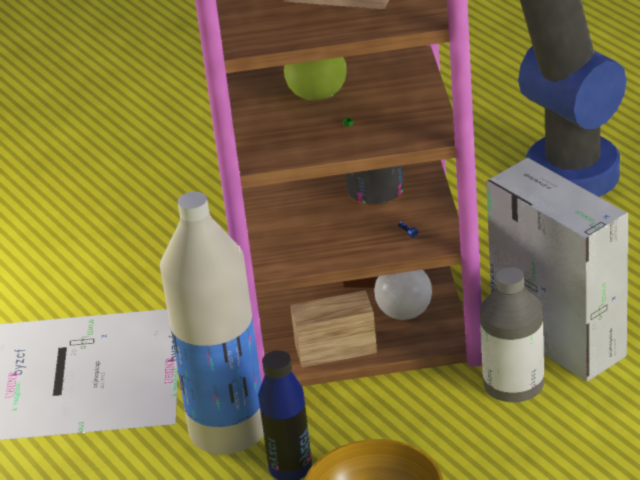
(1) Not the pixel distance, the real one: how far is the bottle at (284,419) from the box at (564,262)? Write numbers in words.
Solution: Thirty-five centimetres.
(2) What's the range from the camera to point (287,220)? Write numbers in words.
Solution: Two hundred fifteen centimetres.
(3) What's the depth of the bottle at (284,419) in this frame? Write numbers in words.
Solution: One hundred ninety-eight centimetres.
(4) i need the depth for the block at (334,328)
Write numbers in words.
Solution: Two hundred thirteen centimetres.
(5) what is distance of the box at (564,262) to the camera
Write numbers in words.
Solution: Two hundred five centimetres.
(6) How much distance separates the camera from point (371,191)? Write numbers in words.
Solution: Two hundred fourteen centimetres.
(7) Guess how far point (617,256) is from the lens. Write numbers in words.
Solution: Two hundred five centimetres.
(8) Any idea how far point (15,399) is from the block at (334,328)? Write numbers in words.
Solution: Thirty-eight centimetres.
